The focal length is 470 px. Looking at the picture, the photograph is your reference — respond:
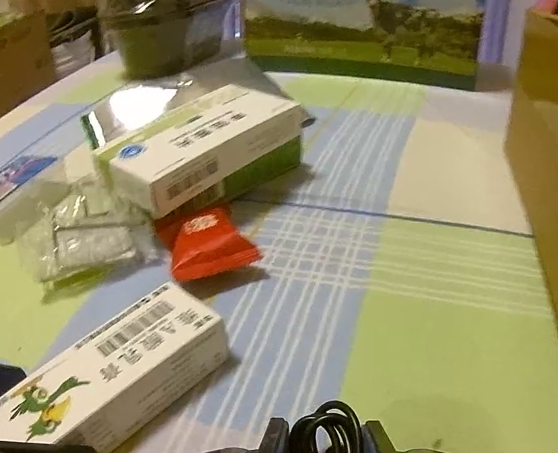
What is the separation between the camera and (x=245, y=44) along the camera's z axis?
1.833 feet

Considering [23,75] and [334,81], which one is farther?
[23,75]

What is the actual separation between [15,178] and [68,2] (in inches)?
65.42

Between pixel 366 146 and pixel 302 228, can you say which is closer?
pixel 302 228

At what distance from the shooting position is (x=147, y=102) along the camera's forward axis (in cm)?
35.6

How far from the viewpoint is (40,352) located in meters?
0.219

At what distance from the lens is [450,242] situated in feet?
0.908

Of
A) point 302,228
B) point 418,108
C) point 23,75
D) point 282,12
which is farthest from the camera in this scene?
point 23,75

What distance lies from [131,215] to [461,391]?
0.675ft

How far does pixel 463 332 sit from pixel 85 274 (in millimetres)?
212

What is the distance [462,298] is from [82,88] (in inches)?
21.78

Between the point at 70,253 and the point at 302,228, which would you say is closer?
the point at 70,253

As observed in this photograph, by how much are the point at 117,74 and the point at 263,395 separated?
0.565m

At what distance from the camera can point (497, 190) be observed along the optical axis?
325 millimetres

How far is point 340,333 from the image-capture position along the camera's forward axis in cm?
21.9

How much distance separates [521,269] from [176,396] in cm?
20.0

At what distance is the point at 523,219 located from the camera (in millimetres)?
296

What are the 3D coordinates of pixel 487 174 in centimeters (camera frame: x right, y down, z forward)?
(15.8, -4.5, 34.6)

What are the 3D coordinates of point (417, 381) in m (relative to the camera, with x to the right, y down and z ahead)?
(0.059, 0.066, 0.193)

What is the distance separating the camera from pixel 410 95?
48.9 centimetres

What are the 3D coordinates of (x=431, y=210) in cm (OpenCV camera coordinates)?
(9.9, -1.3, 30.6)

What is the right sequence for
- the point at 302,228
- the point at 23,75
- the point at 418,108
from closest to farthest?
the point at 302,228 → the point at 418,108 → the point at 23,75

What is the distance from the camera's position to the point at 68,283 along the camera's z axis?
0.867 feet
